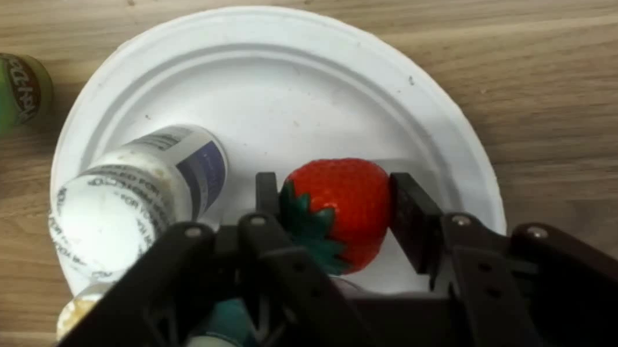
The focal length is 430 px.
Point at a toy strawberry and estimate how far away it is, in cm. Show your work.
Pixel: (336, 215)
Endpoints: (333, 159), (337, 273)
Apparent size = sqrt((337 - 333)^2 + (273 - 159)^2) = 114 px
Real size: about 4.3 cm
Distance from the camera = focal length * real size / apparent size = 430 * 4.3 / 114 = 16.2 cm
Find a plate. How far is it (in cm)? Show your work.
Pixel: (271, 75)
Endpoints: (71, 109), (468, 122)
Apparent size = sqrt((468 - 71)^2 + (122 - 109)^2) = 397 px
Real size: about 18.0 cm
Distance from the camera = focal length * real size / apparent size = 430 * 18.0 / 397 = 19.5 cm
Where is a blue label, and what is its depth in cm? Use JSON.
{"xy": [201, 169], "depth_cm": 18.2}
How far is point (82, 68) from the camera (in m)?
0.225
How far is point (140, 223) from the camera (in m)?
0.140
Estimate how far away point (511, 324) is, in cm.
7.7
